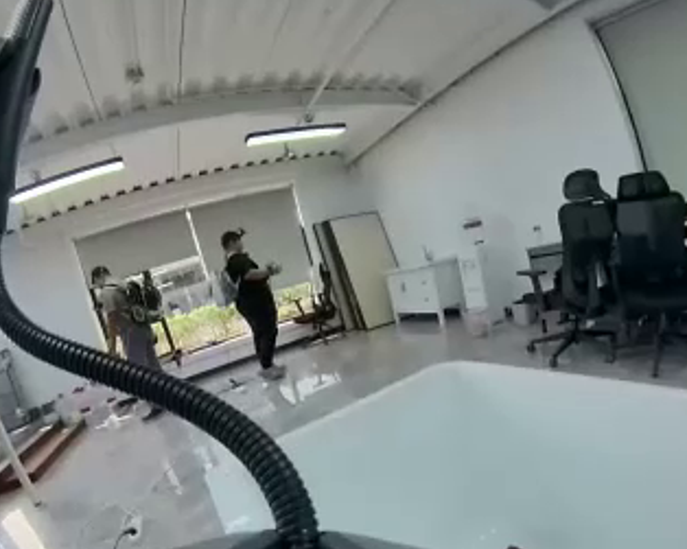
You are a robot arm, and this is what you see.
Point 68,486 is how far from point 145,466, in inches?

Around 26.3 inches.

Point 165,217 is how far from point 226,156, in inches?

Around 46.2 inches.

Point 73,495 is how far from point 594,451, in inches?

Around 105.9 inches.

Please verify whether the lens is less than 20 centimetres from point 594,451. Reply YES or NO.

NO.

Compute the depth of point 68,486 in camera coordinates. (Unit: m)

Around 1.532 metres.

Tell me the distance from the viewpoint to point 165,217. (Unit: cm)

Around 428.2 centimetres.

